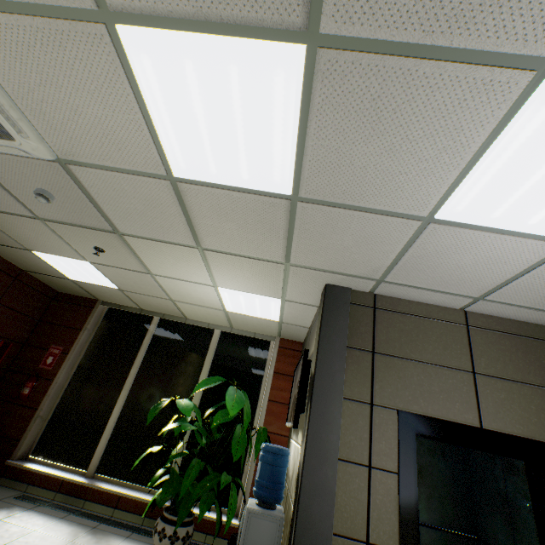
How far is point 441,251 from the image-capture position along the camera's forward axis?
2.29 m

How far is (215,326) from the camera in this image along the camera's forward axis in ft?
18.8

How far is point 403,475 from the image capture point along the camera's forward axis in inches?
91.1

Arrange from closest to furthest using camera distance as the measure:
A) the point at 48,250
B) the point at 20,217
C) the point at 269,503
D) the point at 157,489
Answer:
1. the point at 269,503
2. the point at 20,217
3. the point at 48,250
4. the point at 157,489

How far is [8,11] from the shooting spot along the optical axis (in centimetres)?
140

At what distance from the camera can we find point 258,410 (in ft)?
16.8

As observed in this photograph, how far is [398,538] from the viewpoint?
7.02 feet

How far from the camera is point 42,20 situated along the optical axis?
4.55ft

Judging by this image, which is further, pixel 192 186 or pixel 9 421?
pixel 9 421

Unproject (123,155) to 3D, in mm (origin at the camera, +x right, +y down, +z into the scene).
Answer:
(-1143, -895, 2084)

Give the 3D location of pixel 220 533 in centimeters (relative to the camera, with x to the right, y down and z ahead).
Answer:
(-80, 399, 417)

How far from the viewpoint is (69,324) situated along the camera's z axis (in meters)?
5.72

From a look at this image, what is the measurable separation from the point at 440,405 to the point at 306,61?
118 inches

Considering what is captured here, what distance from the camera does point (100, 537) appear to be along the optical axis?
3592mm

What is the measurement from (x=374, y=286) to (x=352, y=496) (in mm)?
1939

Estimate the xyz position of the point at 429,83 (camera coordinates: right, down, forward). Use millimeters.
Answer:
(739, -891, 1281)

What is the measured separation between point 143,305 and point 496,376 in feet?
18.6

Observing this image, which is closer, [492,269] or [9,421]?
[492,269]

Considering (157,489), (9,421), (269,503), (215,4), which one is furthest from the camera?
(9,421)

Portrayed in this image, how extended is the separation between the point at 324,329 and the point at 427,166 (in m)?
1.82

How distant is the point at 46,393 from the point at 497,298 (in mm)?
7138

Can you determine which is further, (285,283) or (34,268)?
(34,268)

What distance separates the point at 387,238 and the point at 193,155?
1652 millimetres
